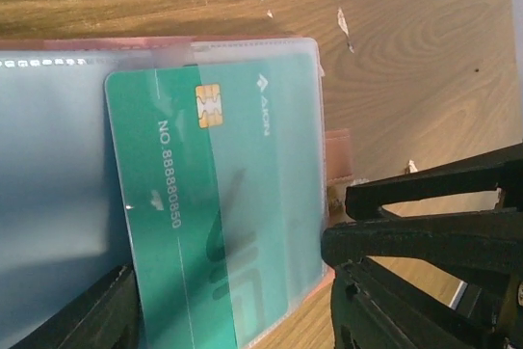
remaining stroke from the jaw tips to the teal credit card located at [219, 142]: 2.3 centimeters.
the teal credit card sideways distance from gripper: 0.4 centimeters to the left.
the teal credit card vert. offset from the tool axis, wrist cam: 3.0 centimeters up.
